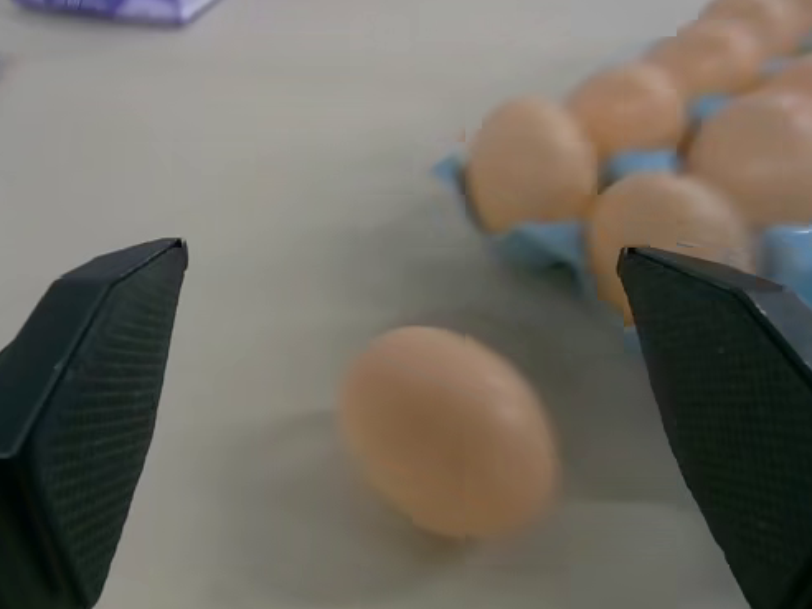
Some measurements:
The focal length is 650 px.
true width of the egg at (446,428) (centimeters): 5
